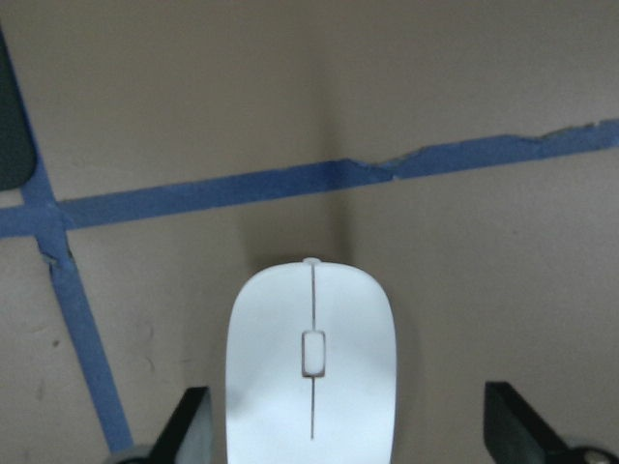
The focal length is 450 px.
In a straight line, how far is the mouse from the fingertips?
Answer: Approximately 22 mm.
